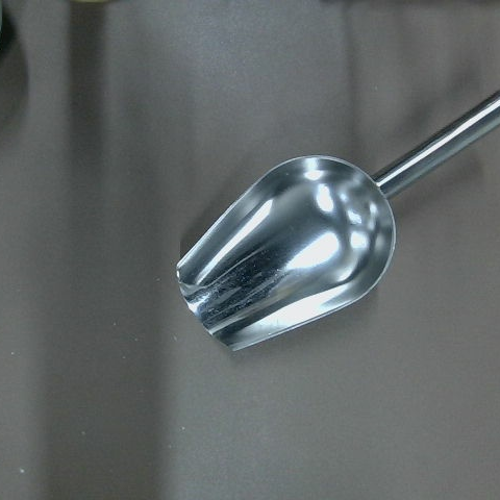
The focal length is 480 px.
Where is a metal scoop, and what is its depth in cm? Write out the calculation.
Position in the image: (288, 250)
Edges: (332, 158), (383, 274)
Size in pixels = √((383 - 332)² + (274 - 158)²) = 127 px
Real size ≈ 7.9 cm
Distance from the camera = focal length × real size / size in pixels = 480 × 7.9 / 127 = 29.9 cm
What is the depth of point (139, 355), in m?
0.341
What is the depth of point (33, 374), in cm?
34.1
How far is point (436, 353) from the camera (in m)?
0.341
